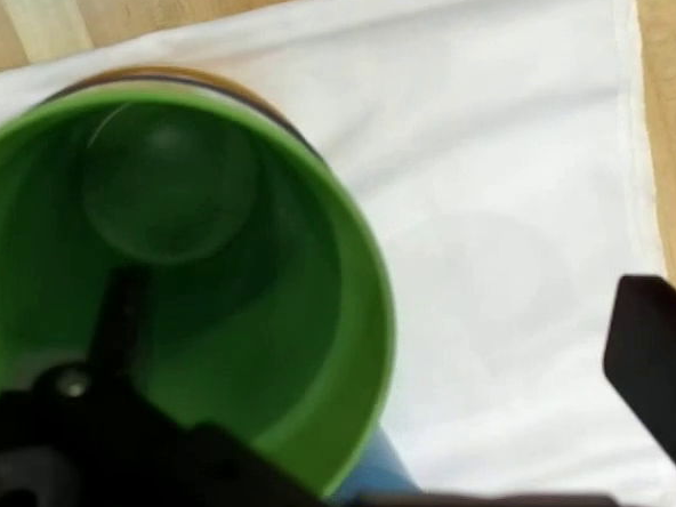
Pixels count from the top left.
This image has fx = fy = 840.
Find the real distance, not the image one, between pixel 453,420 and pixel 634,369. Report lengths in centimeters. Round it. 24cm
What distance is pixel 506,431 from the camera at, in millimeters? 396mm
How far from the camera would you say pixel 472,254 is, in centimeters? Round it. 37cm
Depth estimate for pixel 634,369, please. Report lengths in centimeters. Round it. 16cm
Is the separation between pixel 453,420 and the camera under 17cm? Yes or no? No
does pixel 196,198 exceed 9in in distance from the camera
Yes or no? Yes
